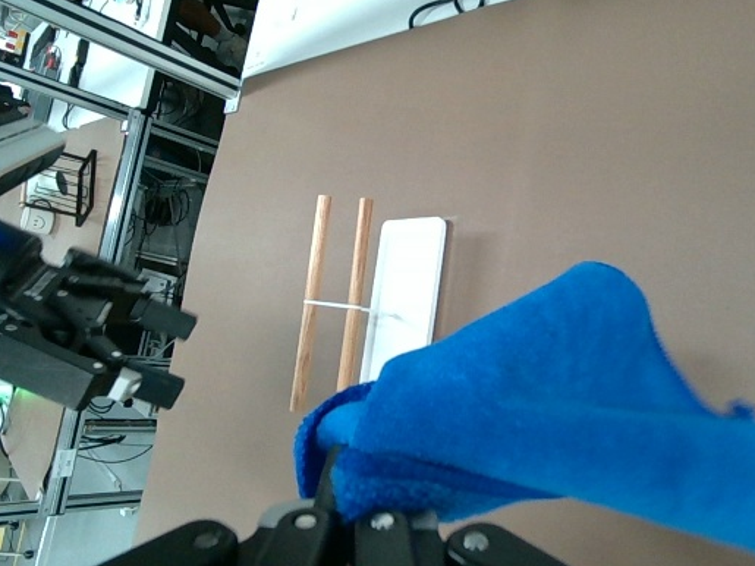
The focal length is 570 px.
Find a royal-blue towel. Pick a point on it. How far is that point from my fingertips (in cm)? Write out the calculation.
Where the fingertips would meet: pixel (362, 481), depth ≈ 16.4 cm
Royal-blue towel: pixel (557, 396), depth ≈ 14.2 cm
Forward = object depth − fingertip depth = 14.2 − 16.4 = -2.2 cm
Right of the fingertips ≈ 5.1 cm
Down from the fingertips ≈ -2.9 cm
Total distance = √(forward² + right² + down²) = √((-2.2)² + 5.1² + (-2.9)²) = 6.3 cm
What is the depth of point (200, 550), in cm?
10.6
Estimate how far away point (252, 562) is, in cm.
10.8
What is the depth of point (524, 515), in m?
0.541
